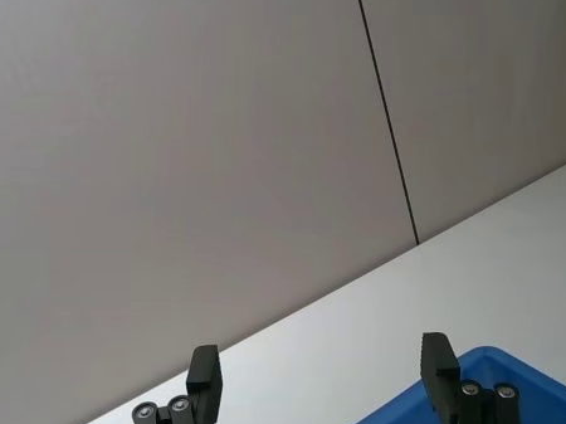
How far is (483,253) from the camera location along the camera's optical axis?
57.7 cm

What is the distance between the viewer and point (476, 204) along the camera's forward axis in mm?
680

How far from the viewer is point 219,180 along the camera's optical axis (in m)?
0.519

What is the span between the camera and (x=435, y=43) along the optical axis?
602 mm

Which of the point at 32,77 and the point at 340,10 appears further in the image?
the point at 340,10

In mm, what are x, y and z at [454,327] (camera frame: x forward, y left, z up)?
(471, -163, -110)

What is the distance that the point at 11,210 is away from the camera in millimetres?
443

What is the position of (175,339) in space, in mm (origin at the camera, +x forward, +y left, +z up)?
(530, 113, -133)

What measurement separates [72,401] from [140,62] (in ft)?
1.102

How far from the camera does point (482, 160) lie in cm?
66.9

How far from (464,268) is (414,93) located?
0.219m

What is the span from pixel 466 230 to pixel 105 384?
0.462 meters

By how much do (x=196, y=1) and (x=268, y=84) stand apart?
0.109m

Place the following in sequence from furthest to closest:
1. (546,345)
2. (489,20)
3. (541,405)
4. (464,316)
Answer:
(489,20) → (464,316) → (546,345) → (541,405)

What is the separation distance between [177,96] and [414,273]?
1.084 ft

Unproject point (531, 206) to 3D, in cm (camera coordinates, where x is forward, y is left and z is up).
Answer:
(64.8, -33.0, 0.7)

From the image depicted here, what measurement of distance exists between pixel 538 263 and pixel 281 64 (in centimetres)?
34.9

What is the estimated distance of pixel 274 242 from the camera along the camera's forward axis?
55.9cm

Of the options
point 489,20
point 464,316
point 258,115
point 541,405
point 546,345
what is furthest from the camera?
point 489,20

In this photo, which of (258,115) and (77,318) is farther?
(258,115)

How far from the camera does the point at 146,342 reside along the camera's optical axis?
0.517 meters

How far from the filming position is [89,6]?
0.438 meters
